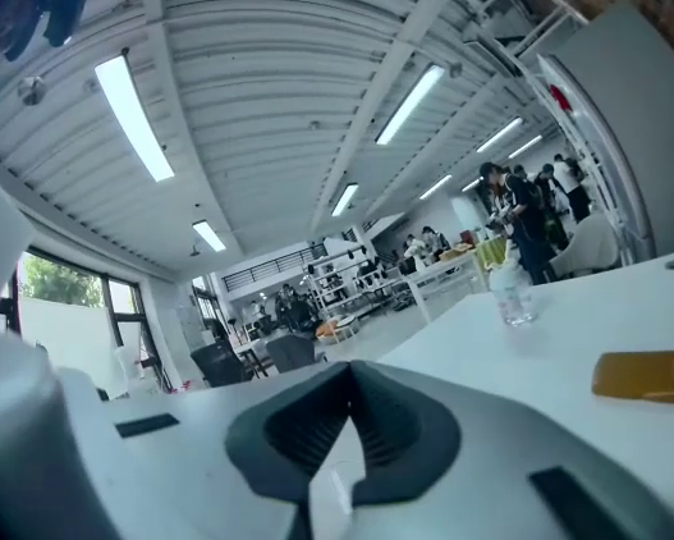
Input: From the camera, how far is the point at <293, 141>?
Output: 223.6 centimeters
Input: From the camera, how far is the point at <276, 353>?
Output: 165.9 centimeters
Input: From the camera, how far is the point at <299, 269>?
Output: 470.2 centimeters
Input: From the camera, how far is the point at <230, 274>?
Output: 462.1 centimeters
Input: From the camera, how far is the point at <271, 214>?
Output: 388.8 centimeters
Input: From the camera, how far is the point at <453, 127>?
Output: 270.2 centimeters
